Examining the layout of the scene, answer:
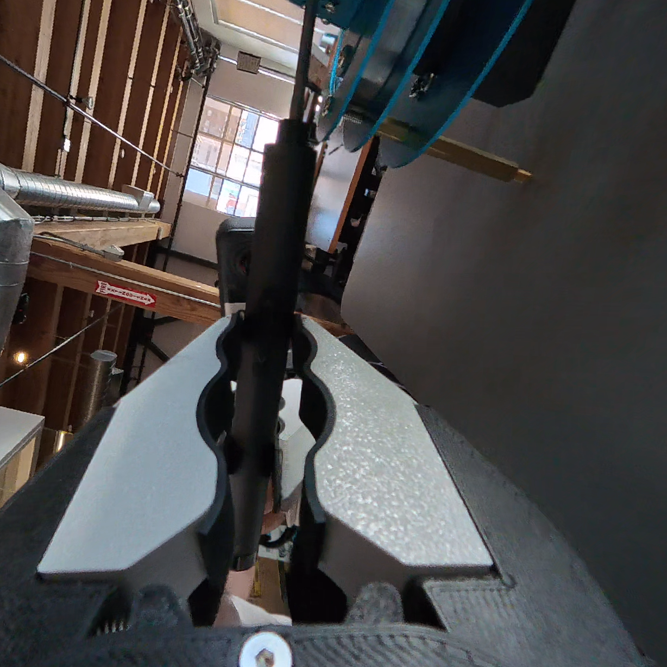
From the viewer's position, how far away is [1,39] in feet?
10.808

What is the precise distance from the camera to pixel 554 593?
6.3 centimetres

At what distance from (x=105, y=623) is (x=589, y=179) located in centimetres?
16.0

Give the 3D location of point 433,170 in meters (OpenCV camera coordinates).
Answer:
(0.053, -0.090, 0.263)

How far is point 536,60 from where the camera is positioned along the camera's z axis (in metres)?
0.151

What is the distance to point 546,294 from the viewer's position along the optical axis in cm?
14.3

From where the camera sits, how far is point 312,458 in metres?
0.081

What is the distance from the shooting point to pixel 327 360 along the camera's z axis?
0.109 m

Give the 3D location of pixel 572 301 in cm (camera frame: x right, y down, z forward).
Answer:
(6.4, -0.8, 13.2)

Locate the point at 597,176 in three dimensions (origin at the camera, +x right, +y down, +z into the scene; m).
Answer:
(0.073, -0.044, 0.140)

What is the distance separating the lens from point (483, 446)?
147 mm

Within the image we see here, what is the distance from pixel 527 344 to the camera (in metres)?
0.143

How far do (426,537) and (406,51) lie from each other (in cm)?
11.5

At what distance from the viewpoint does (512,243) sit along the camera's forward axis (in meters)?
0.168

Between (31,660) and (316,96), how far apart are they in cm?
15.9
